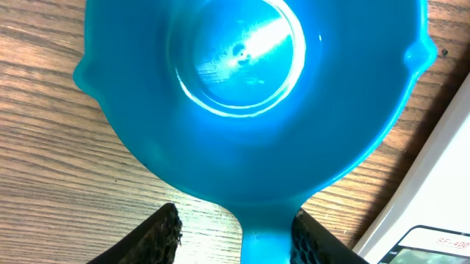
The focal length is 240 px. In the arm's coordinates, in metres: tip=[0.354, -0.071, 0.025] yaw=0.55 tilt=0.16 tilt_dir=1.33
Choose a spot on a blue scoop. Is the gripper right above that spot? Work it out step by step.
Blue scoop: pixel (250, 90)
Spot straight below the gripper: (233, 216)
Offset right in the image: about 0.010 m
Offset up in the image: about 0.045 m
Image right, in the arm's axes = (cos(yaw), sin(yaw)) = (cos(0.55), sin(0.55)) = (0.853, 0.523)
Image up, in the arm's axes = (-sin(yaw), cos(yaw)) = (-0.523, 0.853)
Move = offset right * image right + offset up * image up = 0.010 * (0.853, 0.523) + 0.045 * (-0.523, 0.853) = (-0.015, 0.044) m
Target = tip + move = (0.354, -0.071) + (-0.015, 0.044) = (0.339, -0.027) m
Length of the move = sqrt((-0.015)^2 + 0.044^2) = 0.046 m
Lined up (within 0.02 m)? 0.046 >= 0.02, so no
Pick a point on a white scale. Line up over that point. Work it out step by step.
White scale: pixel (416, 234)
Spot straight below the gripper: (233, 216)
Offset right in the image: about 0.102 m
Offset up in the image: about -0.031 m
Image right, in the arm's axes = (cos(yaw), sin(yaw)) = (cos(0.55), sin(0.55)) = (0.853, 0.523)
Image up, in the arm's axes = (-sin(yaw), cos(yaw)) = (-0.523, 0.853)
Move = offset right * image right + offset up * image up = 0.102 * (0.853, 0.523) + (-0.031) * (-0.523, 0.853) = (0.103, 0.027) m
Target = tip + move = (0.354, -0.071) + (0.103, 0.027) = (0.457, -0.044) m
Length of the move = sqrt(0.103^2 + 0.027^2) = 0.106 m
Lined up before the move (within 0.02 m)? 0.106 >= 0.02, so no
